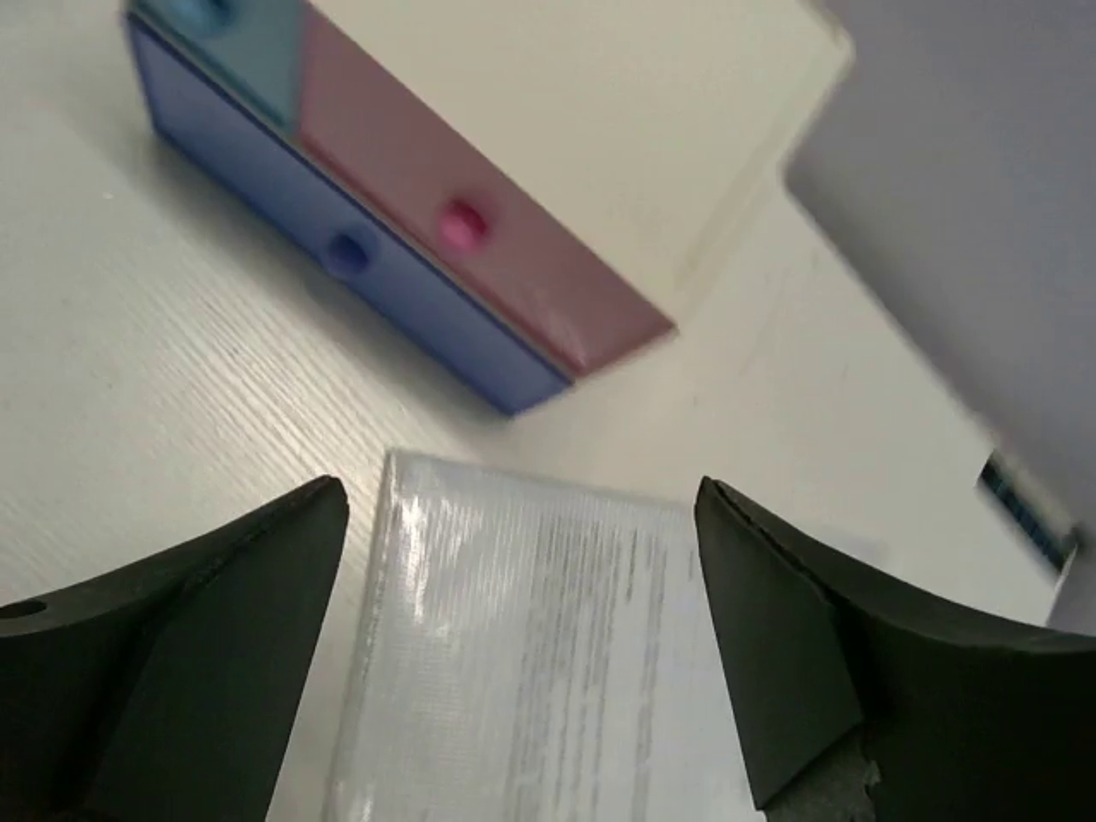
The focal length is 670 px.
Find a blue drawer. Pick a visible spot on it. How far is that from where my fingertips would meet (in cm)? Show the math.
Where the fingertips would meet: pixel (520, 495), depth ~ 14.9 cm
Blue drawer: pixel (196, 115), depth ~ 28.5 cm
Ahead = object depth - fingertip depth = 28.5 - 14.9 = 13.6 cm
Right of the fingertips ~ -14.5 cm
Down from the fingertips ~ -14.8 cm
Straight-line distance = sqrt(ahead**2 + right**2 + down**2) = sqrt(13.6**2 + (-14.5)**2 + (-14.8)**2) = 24.8 cm
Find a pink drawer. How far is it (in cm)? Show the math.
Pixel: (367, 127)
Edges: (303, 72), (624, 353)
Size in the image = sqrt((624 - 303)**2 + (353 - 72)**2) = 427 px
Actual size ~ 14.7 cm
Distance from the camera = focal length * actual size / size in the image = 670 * 14.7 / 427 = 23.1 cm
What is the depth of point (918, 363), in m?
0.501
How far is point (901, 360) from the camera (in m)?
0.494
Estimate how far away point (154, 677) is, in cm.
7.9
